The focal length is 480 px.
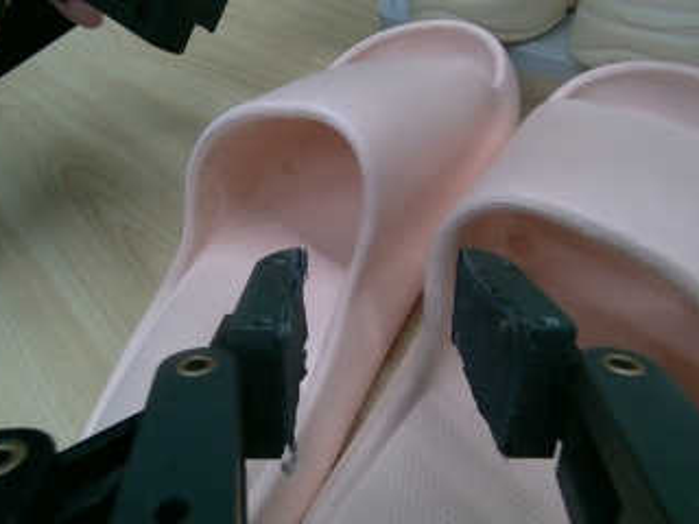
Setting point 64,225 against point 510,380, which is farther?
point 64,225

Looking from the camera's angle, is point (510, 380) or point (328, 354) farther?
point (328, 354)

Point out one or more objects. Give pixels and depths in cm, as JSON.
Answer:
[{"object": "beige slippers", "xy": [579, 22], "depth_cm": 21.6}]

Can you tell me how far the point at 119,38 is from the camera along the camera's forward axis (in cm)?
38.4

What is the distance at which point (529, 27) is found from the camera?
237 millimetres

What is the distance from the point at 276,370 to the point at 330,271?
131mm

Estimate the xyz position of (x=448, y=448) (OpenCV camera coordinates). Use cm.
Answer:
(3.3, 6.3, 16.0)

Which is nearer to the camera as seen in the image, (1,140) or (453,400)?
(453,400)

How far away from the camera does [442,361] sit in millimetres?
174

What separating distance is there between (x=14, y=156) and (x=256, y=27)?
0.631 feet

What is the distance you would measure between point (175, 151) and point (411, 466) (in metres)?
0.22

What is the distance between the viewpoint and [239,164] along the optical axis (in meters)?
0.20

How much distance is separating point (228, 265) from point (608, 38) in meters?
0.19

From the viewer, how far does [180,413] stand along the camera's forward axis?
0.06 meters

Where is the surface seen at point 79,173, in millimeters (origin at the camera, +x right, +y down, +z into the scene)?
(-170, -56, 294)

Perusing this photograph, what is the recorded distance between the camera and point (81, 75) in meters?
0.36

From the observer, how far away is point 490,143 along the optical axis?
198 mm

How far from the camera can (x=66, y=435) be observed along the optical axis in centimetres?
19.5
